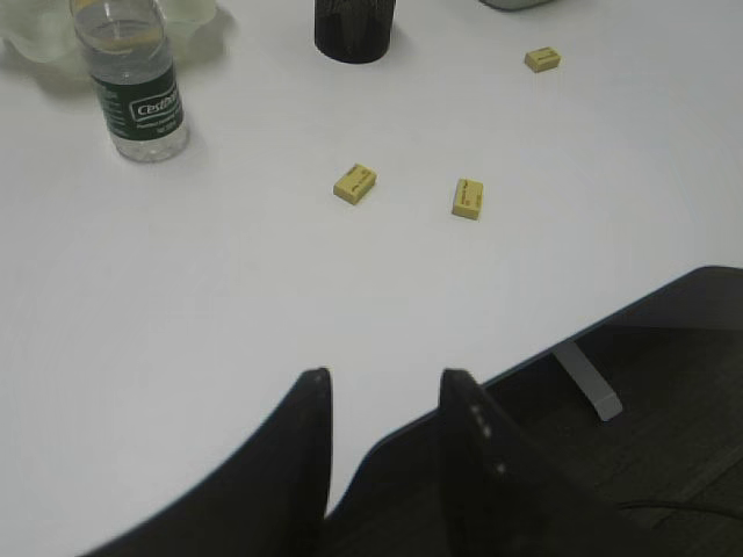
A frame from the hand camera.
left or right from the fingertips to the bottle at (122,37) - left
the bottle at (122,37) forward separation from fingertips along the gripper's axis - 12 in
